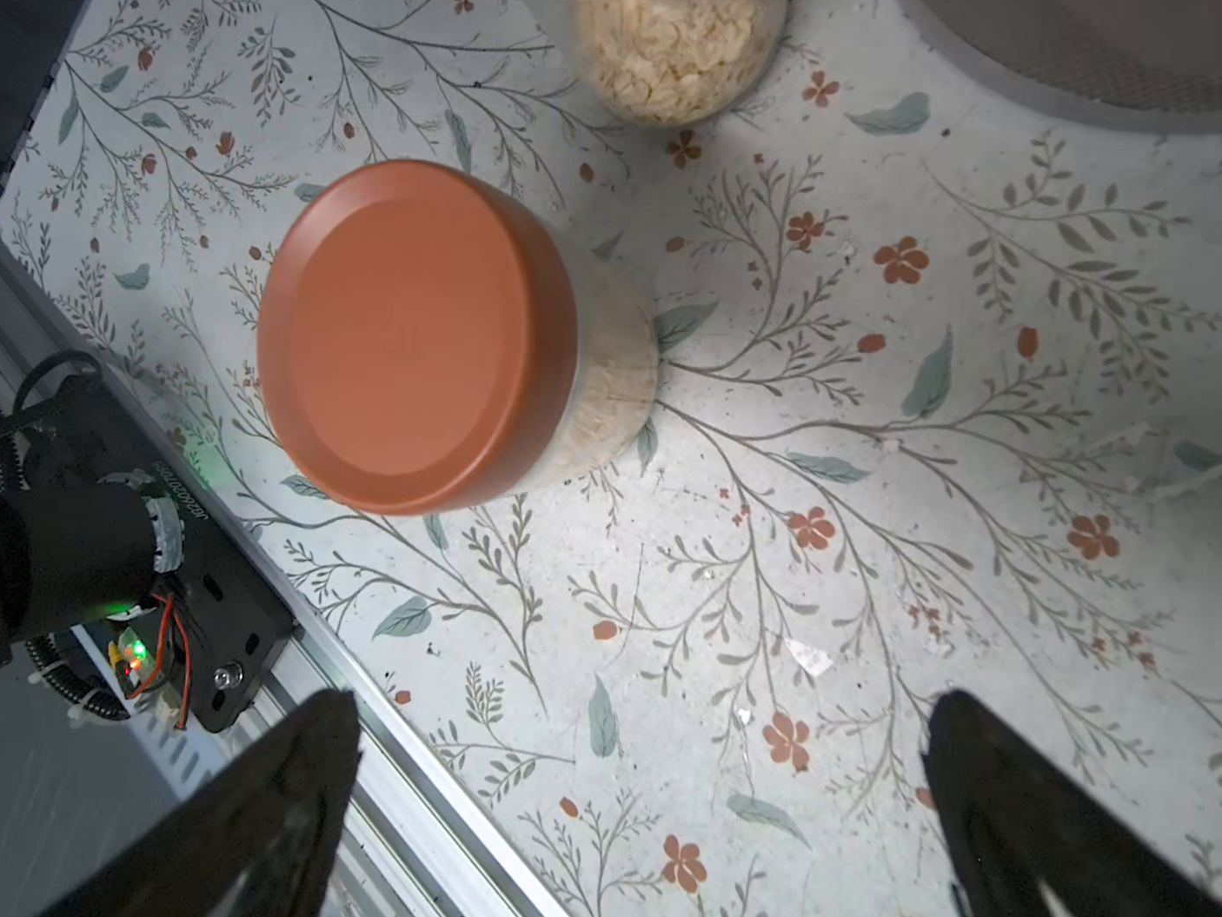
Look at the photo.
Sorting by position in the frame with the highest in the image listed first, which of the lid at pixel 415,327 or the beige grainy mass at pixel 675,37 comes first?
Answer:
the beige grainy mass
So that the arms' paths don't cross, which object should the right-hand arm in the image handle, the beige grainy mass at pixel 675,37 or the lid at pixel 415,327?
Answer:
the beige grainy mass
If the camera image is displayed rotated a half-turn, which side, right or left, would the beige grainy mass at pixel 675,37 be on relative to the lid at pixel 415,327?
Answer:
left
